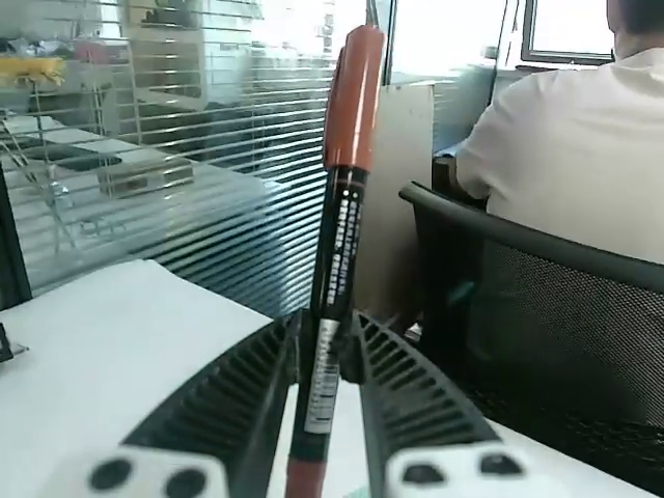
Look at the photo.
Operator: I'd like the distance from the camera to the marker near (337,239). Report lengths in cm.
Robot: The depth is 13.8 cm.
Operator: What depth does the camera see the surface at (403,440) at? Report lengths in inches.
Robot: Roughly 3.5 in.
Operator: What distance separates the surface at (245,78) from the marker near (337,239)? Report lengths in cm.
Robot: That's roughly 83.8 cm.
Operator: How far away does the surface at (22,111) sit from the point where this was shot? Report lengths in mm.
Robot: That's 621 mm.
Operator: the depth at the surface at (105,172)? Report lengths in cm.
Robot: It's 73.0 cm away.
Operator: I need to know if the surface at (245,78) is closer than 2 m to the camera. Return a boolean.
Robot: True
